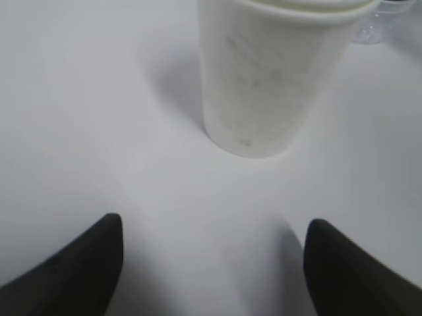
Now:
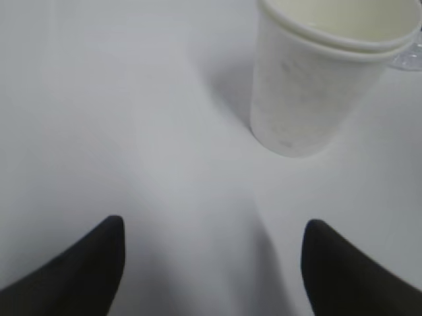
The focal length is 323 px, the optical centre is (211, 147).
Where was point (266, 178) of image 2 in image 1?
[228, 185]
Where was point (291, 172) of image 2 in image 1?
[256, 174]
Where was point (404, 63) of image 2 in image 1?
[366, 38]
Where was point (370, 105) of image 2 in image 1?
[336, 86]
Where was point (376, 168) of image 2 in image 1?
[353, 157]
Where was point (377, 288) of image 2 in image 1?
on the gripper
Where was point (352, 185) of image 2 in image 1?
[328, 181]
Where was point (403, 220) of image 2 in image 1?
[392, 215]
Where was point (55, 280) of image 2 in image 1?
on the gripper
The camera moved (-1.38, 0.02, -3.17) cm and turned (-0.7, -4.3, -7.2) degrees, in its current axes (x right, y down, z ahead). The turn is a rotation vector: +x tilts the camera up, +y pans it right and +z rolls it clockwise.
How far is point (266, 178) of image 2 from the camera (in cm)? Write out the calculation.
Same point in image 1: (228, 185)
Lens distortion: small
With the camera's turn undone = (228, 185) rotated by (0.7, 4.3, 7.2) degrees = (248, 185)
Parallax in x = 248 − 266 = -18 px
Pixels from centre = 248 − 211 = 37 px
Depth = (focal length × move right − pixels from centre × move ahead) ÷ parallax = (323 × (-1.38) − 37 × (-3.17)) ÷ (-18) = (-445.74 − (-117.29)) ÷ (-18) = -328.45 ÷ (-18) = 18.2 cm
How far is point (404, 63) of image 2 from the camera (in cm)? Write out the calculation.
Same point in image 1: (366, 38)
Lens distortion: small
With the camera's turn undone = (366, 38) rotated by (0.7, 4.3, 7.2) degrees = (411, 52)
Parallax in y = 52 − 63 = -11 px
Pixels from centre = 52 − 147 = -95 px
Depth = (focal length × move down − pixels from centre × move ahead) ÷ parallax = (323 × 0.02 − (-95) × (-3.17)) ÷ (-11) = (6.46 − 301.15) ÷ (-11) = -294.69 ÷ (-11) = 26.8 cm
